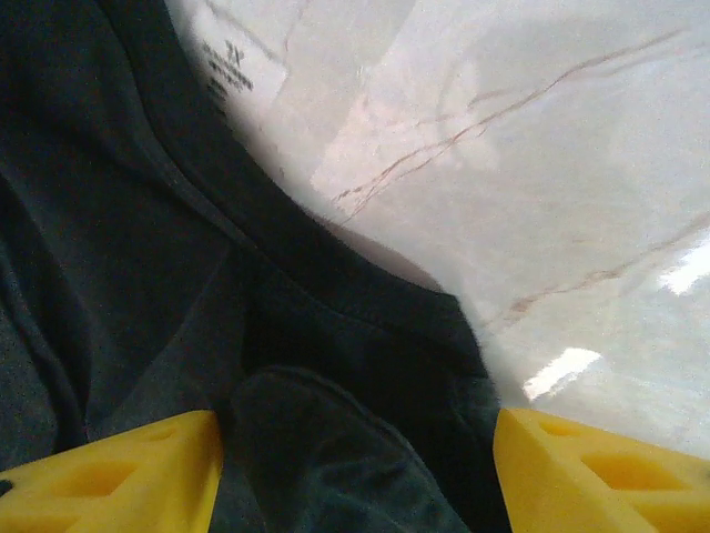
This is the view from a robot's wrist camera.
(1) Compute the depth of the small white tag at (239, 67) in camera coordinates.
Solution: It's roughly 11.4 cm from the lens.
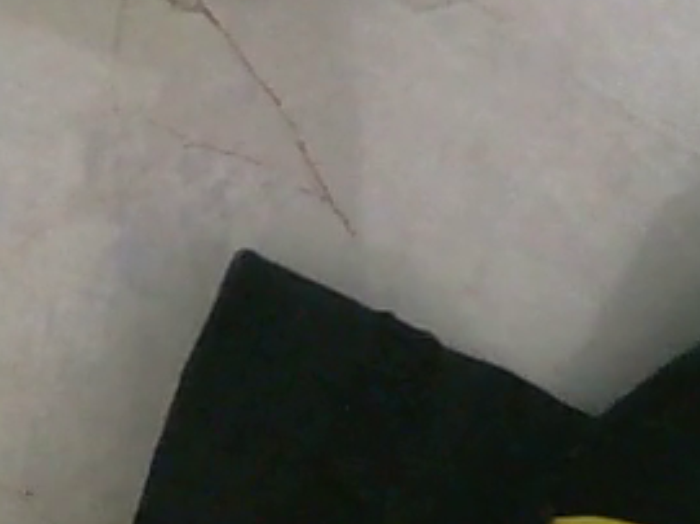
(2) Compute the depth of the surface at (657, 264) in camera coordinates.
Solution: It's roughly 11.3 cm from the lens.
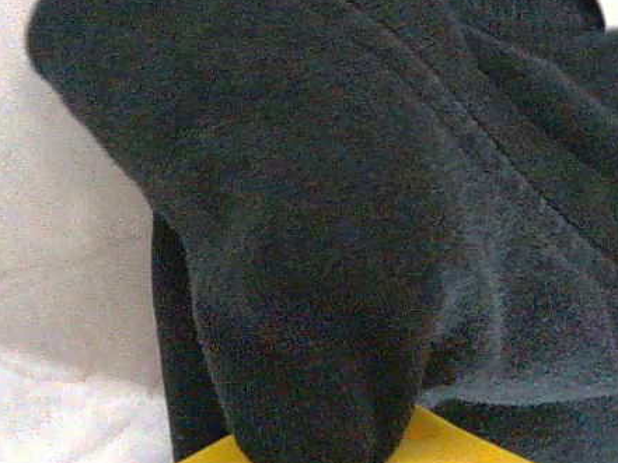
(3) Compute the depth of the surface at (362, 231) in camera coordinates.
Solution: It's roughly 7.9 cm from the lens.
